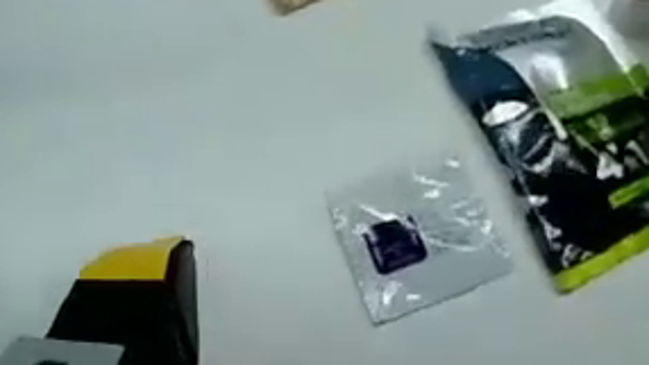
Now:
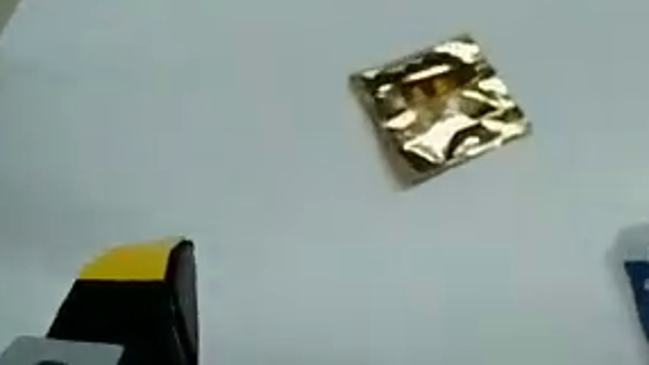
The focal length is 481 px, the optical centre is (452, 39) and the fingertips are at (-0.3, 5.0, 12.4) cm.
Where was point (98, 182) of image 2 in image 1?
[57, 46]
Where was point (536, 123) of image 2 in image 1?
out of view
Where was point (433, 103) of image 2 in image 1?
out of view
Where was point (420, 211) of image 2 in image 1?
[293, 29]
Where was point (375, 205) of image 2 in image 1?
[261, 28]
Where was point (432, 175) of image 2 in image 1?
[302, 7]
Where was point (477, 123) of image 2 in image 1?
out of view
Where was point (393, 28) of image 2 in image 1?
out of view
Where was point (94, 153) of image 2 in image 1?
[53, 28]
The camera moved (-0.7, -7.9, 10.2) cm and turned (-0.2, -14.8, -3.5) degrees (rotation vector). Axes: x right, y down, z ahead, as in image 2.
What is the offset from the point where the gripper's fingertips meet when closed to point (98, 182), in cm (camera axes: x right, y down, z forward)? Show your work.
In image 1: (57, 46)
Lens distortion: too large to triangulate
Estimated depth ≈ 17.5 cm
Right of the camera ≈ -16.8 cm
Down from the camera ≈ 6.8 cm
From the fingertips = (right, down, depth) - fingertips = (-16.8, 6.8, 17.5) - (-0.3, 5.0, 12.4) = (-16.5, 1.8, 5.1) cm
Between the fingers? no
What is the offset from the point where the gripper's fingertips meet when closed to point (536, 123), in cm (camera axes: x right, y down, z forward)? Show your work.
In image 1: out of view, so can't triangulate
Estimated depth ≈ 20.5 cm
Right of the camera ≈ 3.7 cm
Down from the camera ≈ 3.7 cm
From the fingertips = (right, down, depth) - fingertips = (3.7, 3.7, 20.5) - (-0.3, 5.0, 12.4) = (4.0, -1.3, 8.1) cm
Between the fingers? no
